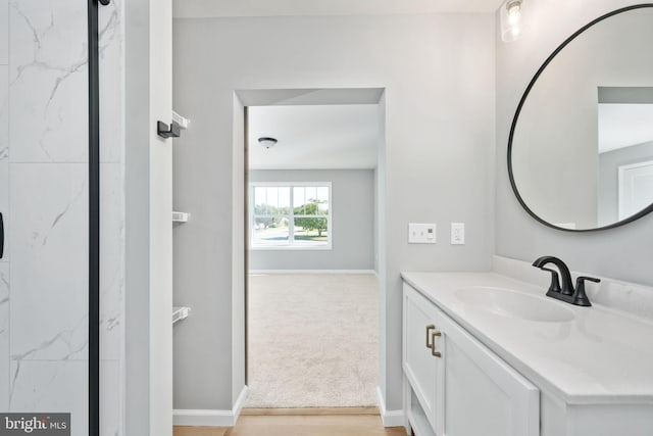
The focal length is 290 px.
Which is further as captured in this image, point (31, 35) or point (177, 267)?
point (177, 267)

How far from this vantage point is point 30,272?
3.06 ft

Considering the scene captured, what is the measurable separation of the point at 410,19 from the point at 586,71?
3.40 feet

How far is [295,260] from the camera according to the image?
285 inches

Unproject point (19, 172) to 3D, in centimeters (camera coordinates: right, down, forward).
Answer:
(-99, -15, 94)

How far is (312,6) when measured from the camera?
1760 mm

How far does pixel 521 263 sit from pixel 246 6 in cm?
217

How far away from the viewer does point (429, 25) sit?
71.2 inches

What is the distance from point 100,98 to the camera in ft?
3.09

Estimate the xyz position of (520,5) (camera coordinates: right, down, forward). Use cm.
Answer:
(100, -109, 149)

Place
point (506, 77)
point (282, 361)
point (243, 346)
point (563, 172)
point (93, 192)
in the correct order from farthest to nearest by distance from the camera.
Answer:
point (282, 361), point (243, 346), point (506, 77), point (563, 172), point (93, 192)

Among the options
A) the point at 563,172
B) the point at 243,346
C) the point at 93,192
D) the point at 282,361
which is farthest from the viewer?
the point at 282,361

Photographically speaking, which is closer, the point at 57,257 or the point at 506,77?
the point at 57,257

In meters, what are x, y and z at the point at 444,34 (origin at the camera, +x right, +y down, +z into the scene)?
(0.74, -1.15, 1.81)

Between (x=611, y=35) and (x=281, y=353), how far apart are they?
9.67ft

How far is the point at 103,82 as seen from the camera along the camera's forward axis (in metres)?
0.94

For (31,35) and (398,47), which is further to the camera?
(398,47)

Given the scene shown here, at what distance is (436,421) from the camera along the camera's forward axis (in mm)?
1176

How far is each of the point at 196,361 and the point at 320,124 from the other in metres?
2.92

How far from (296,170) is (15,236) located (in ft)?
20.8

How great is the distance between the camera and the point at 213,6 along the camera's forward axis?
69.4 inches

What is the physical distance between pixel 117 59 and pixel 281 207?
6.34 m

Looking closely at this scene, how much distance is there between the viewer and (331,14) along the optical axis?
182 cm
